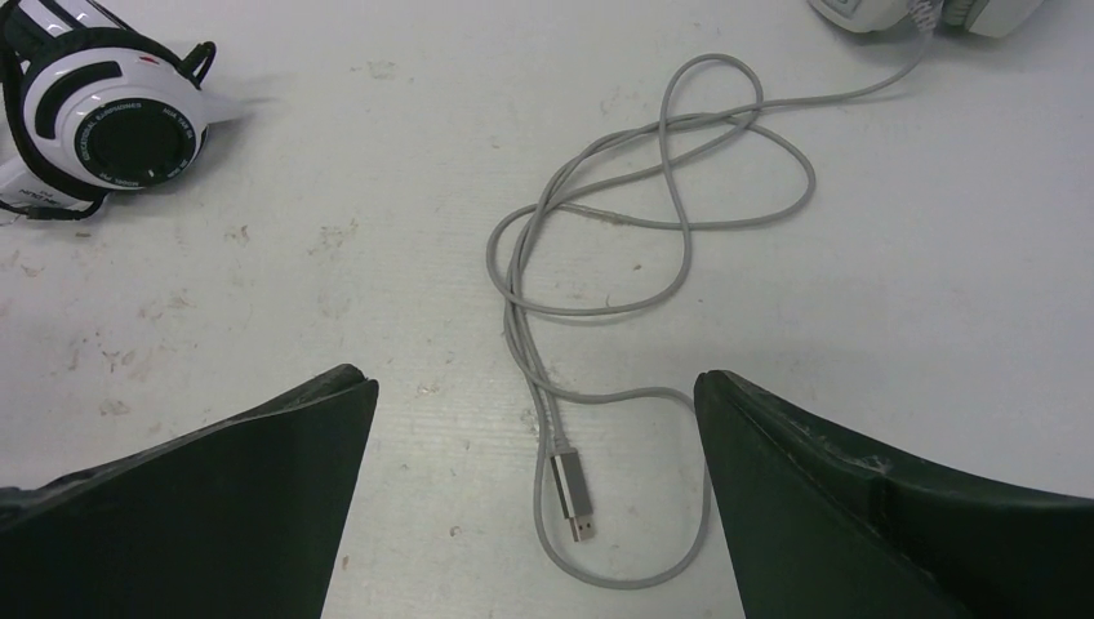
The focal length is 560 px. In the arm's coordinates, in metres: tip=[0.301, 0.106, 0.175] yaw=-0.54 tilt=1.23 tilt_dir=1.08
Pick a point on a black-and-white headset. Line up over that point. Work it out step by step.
Black-and-white headset: pixel (111, 110)
Spot straight below the gripper: (573, 448)
Offset right in the picture ≈ -0.269 m
Offset up in the picture ≈ 0.192 m
Picture right, in the arm's axes = (cos(yaw), sin(yaw)) = (cos(-0.54), sin(-0.54)) = (0.858, -0.514)
Picture up, in the arm's axes = (-sin(yaw), cos(yaw)) = (0.514, 0.858)
Move = offset right × picture right + offset up × picture up = -0.269 × (0.858, -0.514) + 0.192 × (0.514, 0.858) = (-0.132, 0.303) m
Target = tip + move = (0.301, 0.106) + (-0.132, 0.303) = (0.169, 0.409) m
Distance to move = √((-0.132)² + 0.303²) = 0.331 m
Lined up before moving (within 0.02 m)? 0.331 ≥ 0.02, so no
